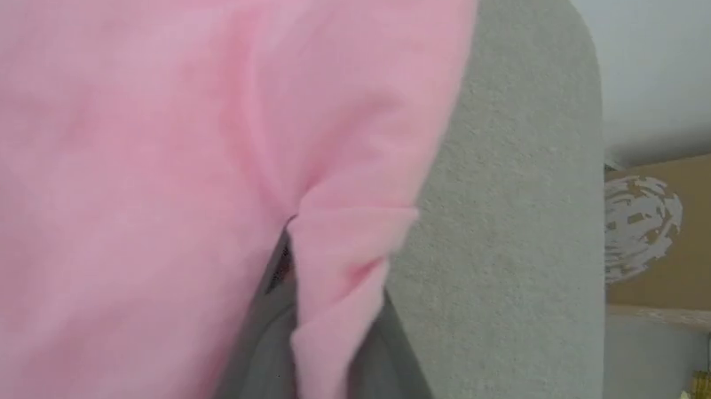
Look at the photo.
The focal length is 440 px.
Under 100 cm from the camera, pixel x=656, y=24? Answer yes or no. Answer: Yes
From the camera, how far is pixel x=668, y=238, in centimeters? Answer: Close to 70.9 cm.
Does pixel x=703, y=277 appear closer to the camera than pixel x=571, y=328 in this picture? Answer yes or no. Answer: No
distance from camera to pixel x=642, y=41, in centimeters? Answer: I'd estimate 55.7 cm.
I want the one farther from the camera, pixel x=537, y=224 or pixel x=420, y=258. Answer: Pixel x=537, y=224 is further.
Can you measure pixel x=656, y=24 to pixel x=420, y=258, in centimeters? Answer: My estimate is 50.9 cm.
